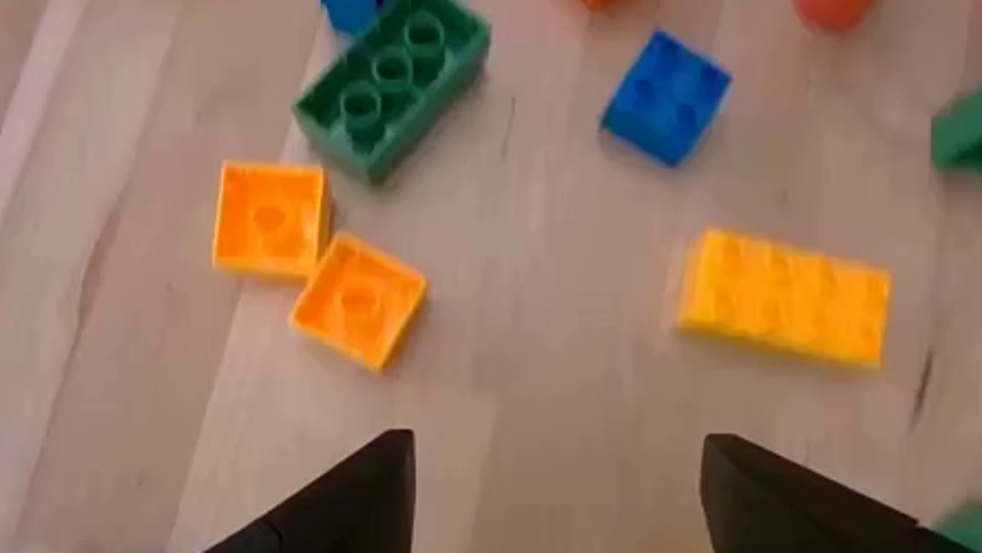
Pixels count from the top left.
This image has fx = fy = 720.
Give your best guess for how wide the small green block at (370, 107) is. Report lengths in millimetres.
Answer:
It measures about 34 mm.
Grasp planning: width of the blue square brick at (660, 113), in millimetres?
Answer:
31 mm wide.
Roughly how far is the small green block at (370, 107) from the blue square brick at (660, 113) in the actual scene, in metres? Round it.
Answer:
Around 0.10 m, point to point.
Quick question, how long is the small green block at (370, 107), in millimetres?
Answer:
Probably 66 mm.
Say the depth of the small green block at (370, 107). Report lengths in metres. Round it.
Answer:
Somewhere near 0.23 m.
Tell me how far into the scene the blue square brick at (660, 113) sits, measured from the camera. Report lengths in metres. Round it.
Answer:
Roughly 0.24 m.
